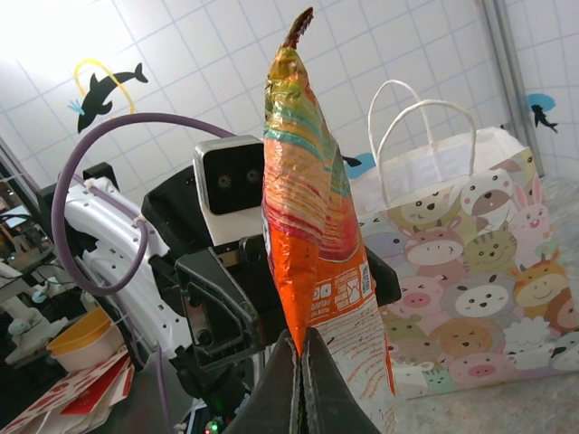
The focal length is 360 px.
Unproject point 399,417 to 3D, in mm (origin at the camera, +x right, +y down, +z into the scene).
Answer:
(131, 247, 433)

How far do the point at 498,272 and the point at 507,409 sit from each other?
0.169 meters

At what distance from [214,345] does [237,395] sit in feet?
1.338

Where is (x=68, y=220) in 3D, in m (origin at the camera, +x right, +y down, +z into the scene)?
(-0.278, 0.003, 0.435)

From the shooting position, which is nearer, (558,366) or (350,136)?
(558,366)

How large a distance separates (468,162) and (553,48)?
1.390 feet

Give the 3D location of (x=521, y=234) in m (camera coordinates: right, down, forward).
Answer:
(0.213, 0.016, 0.327)

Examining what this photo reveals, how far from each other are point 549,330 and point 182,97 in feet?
2.320

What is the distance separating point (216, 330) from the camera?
7.47 inches

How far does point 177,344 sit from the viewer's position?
0.490 metres

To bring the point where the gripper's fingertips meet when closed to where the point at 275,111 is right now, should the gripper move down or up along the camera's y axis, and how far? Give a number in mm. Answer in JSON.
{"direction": "up", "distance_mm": 63}

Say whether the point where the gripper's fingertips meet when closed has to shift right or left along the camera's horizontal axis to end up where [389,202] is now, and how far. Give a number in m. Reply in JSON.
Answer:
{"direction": "right", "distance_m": 0.089}

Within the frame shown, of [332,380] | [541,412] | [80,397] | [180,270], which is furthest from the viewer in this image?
[80,397]

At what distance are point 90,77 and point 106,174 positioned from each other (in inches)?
13.68

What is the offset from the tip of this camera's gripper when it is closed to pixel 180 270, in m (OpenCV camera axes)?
(-0.063, -0.006, 0.097)

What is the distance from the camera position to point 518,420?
37.1cm

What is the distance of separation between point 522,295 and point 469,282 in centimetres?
5.5

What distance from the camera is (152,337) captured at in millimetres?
503

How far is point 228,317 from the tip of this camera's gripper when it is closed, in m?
0.106

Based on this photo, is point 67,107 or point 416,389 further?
point 67,107

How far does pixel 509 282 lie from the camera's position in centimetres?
34.4

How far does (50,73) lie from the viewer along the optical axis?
68.2cm

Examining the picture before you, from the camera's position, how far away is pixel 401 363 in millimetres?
422

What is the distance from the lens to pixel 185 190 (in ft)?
0.904

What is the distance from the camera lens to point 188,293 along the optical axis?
0.190 metres

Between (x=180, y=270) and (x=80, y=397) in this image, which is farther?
(x=80, y=397)

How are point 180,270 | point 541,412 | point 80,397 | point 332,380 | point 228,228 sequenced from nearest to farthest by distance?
1. point 332,380
2. point 180,270
3. point 228,228
4. point 541,412
5. point 80,397
